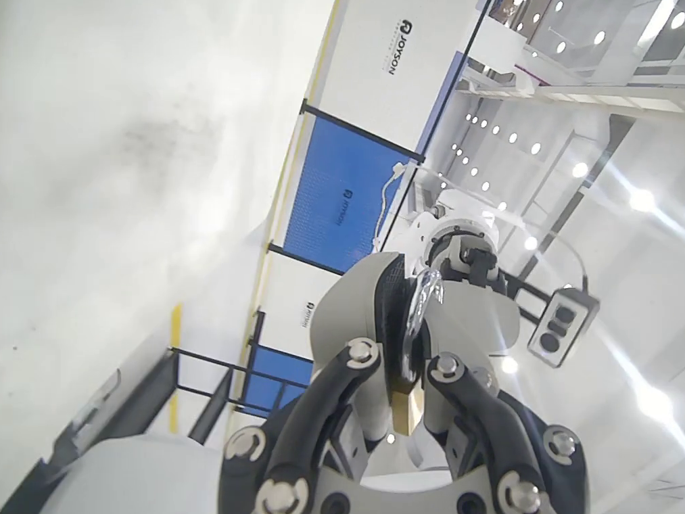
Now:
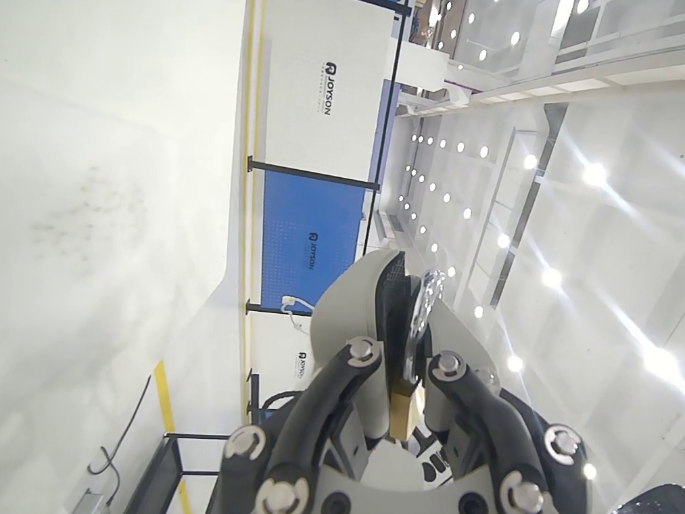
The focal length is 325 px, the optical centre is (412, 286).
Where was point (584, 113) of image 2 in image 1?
[649, 134]
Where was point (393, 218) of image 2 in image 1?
[426, 194]
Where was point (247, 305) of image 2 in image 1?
[269, 245]
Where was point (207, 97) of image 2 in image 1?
[298, 36]
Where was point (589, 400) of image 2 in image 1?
[573, 419]
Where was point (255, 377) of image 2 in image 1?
[261, 314]
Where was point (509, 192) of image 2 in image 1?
[550, 196]
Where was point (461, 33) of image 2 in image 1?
[544, 19]
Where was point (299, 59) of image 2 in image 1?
[376, 10]
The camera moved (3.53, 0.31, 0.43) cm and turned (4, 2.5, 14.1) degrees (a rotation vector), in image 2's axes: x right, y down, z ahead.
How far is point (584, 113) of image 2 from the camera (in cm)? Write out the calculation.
Match in image 1: (649, 134)
Lens distortion: too large to triangulate
Depth ≈ 920.9 cm
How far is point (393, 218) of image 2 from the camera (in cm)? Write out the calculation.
Match in image 1: (426, 194)
Lens distortion: small
Without the rotation = (426, 194) rotated by (-4, -2.5, -14.1) degrees = (392, 219)
Disparity in x = 392 - 393 = -1 px, too small to triangulate
Depth ≈ 1366.4 cm
